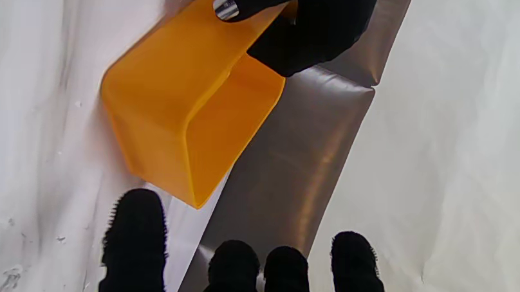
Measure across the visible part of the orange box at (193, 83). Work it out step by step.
Real size ≈ 13.4 cm
Edges: (132, 171), (237, 22)
Size in the image = √((237 - 132)² + (171 - 22)²) = 182 px
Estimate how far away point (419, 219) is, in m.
0.60
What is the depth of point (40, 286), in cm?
22.3
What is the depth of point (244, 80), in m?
0.35
